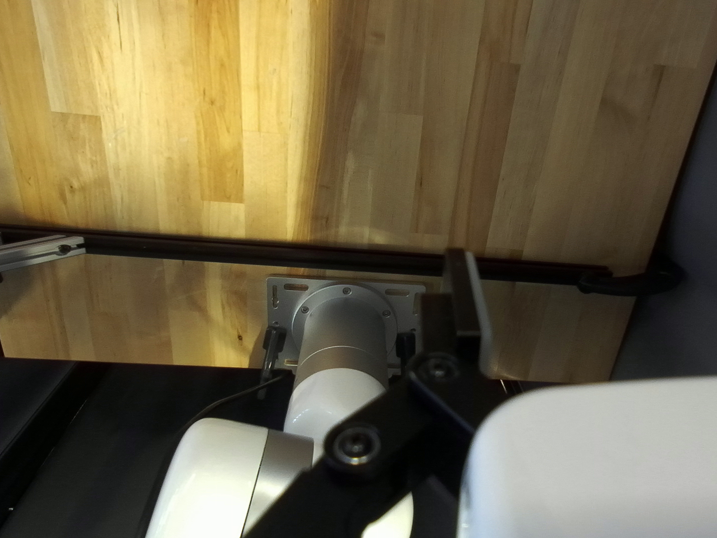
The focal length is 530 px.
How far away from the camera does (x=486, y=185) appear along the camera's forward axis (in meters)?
0.576

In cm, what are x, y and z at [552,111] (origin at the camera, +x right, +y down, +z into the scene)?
(20.5, -16.6, 54.3)

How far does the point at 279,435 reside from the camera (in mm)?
383

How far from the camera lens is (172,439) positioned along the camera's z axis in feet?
2.975

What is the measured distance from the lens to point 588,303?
0.637 meters

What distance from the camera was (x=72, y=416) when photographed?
96.4 cm

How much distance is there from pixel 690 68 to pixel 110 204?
62.8cm

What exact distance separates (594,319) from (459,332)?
0.610 metres

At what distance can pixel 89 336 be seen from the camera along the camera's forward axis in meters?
0.658

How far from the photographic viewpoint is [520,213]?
590 mm

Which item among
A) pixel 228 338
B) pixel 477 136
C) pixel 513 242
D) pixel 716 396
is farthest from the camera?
pixel 228 338

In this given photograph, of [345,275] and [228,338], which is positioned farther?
[228,338]

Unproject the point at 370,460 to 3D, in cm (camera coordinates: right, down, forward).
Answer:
(0.2, 3.3, 8.9)

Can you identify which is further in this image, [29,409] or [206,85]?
[29,409]

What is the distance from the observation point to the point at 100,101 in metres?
0.542

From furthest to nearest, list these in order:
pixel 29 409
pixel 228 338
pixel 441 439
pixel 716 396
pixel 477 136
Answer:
1. pixel 29 409
2. pixel 228 338
3. pixel 477 136
4. pixel 441 439
5. pixel 716 396

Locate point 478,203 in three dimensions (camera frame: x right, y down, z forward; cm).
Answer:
(13.5, -7.3, 58.5)

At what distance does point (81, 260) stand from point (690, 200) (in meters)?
0.680

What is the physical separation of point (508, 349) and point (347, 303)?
230 mm

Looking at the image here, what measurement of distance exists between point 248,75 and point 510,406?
0.519m

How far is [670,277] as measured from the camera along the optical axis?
0.568 meters

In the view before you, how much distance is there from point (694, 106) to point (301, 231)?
44.6 centimetres

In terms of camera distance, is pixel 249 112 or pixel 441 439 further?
pixel 249 112
